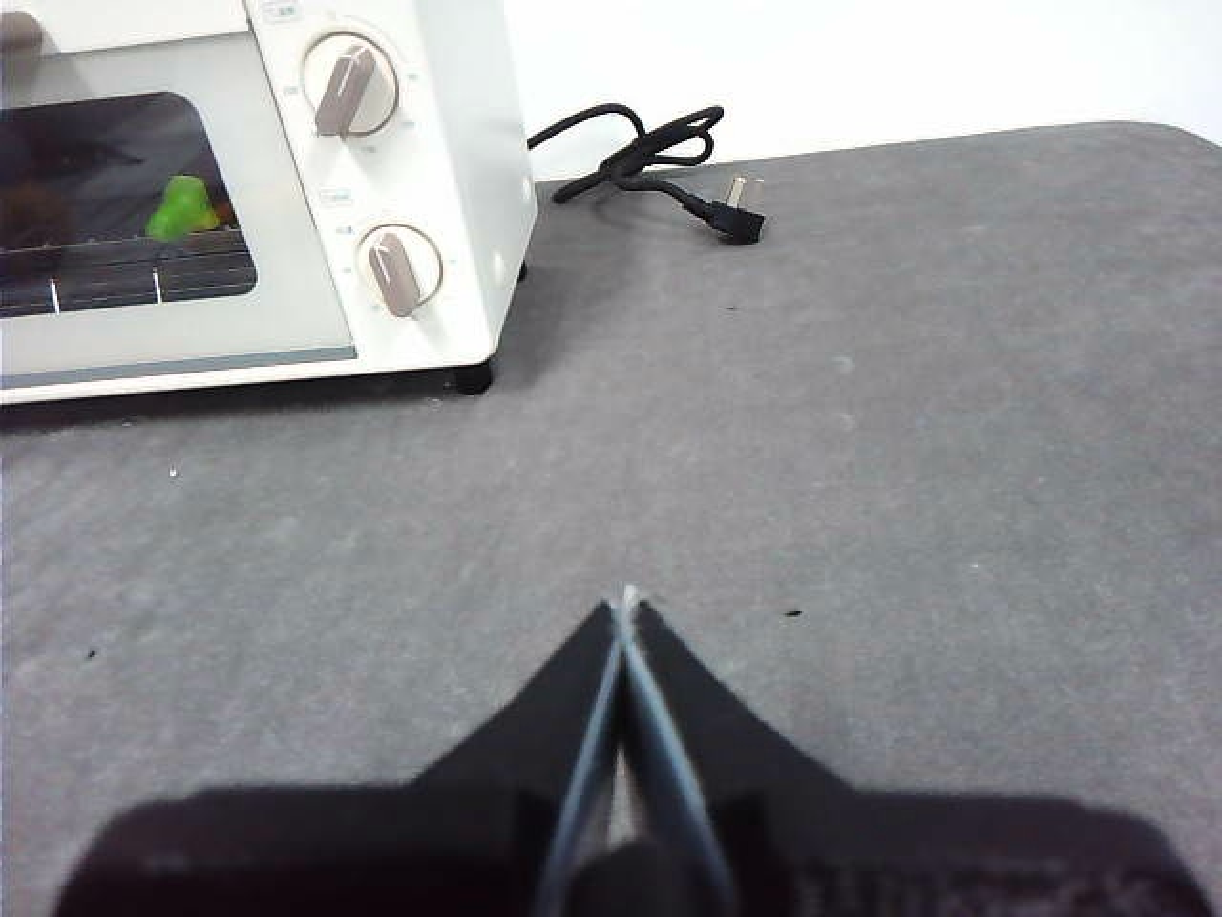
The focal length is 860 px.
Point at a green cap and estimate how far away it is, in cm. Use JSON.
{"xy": [184, 209], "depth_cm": 37.7}
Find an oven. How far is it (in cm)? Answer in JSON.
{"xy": [430, 172], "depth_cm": 35.3}
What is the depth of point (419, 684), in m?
0.28
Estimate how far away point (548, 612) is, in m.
0.30
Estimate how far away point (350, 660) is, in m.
0.29
